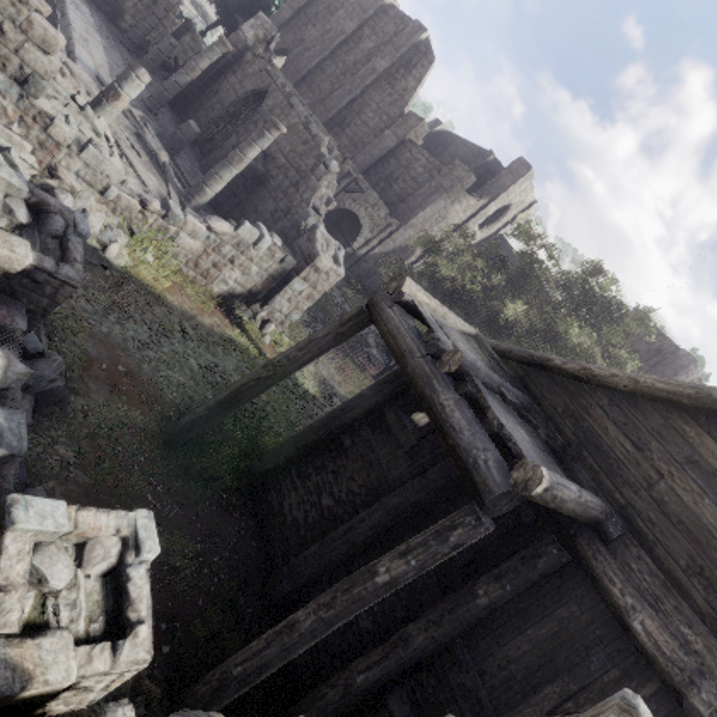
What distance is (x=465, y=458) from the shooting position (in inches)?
273

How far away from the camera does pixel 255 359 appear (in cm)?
1613

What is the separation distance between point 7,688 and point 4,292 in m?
5.08

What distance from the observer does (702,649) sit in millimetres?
6251

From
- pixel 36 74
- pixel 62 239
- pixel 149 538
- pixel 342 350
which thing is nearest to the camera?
pixel 149 538

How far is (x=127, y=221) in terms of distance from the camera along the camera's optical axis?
14373mm

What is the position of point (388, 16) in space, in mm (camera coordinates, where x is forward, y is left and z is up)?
(36878, -2180, 23178)

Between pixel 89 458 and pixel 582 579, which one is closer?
pixel 582 579

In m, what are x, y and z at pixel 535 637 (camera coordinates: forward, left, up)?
(7.38, -2.48, -3.88)

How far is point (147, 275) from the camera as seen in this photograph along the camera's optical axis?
14.1m

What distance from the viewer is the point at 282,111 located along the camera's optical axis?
869 inches

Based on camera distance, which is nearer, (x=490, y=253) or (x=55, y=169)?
(x=55, y=169)

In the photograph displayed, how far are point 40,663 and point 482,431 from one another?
511cm

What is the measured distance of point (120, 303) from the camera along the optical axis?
41.3ft

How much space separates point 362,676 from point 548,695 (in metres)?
2.69

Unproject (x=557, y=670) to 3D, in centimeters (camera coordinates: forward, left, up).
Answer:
(702, -266, -414)

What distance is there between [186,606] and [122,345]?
5485 millimetres

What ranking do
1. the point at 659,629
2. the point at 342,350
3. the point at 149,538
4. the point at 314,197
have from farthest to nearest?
the point at 342,350
the point at 314,197
the point at 659,629
the point at 149,538

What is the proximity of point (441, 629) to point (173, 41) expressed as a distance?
25000 mm

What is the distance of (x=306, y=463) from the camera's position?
11486 millimetres

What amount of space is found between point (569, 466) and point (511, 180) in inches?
1243

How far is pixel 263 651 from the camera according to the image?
692 cm

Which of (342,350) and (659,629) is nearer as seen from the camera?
(659,629)
